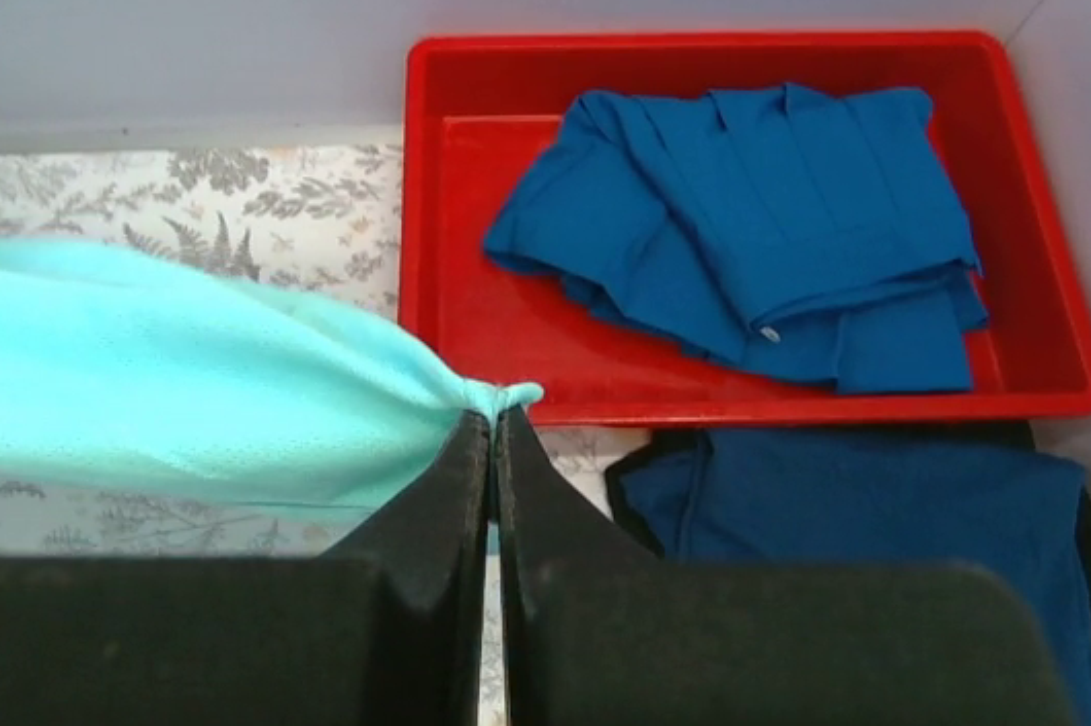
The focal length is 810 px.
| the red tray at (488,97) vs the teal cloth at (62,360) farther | The red tray. |
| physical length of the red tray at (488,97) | 43 centimeters. |
